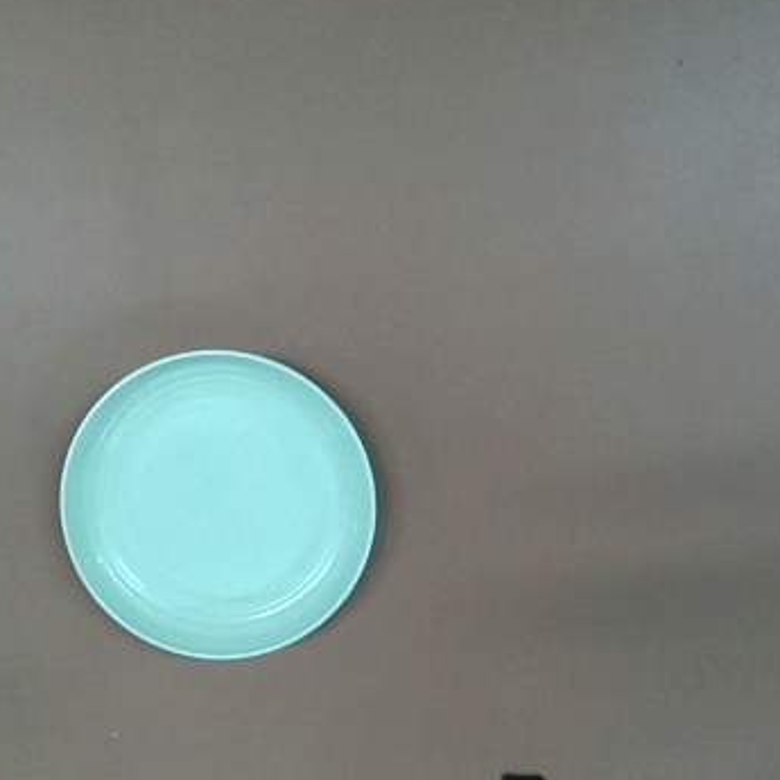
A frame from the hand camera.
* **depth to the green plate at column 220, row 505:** 57 centimeters
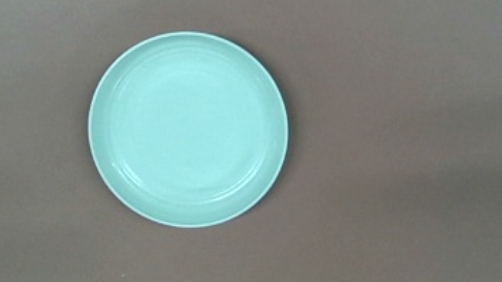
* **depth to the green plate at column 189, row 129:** 57 centimeters
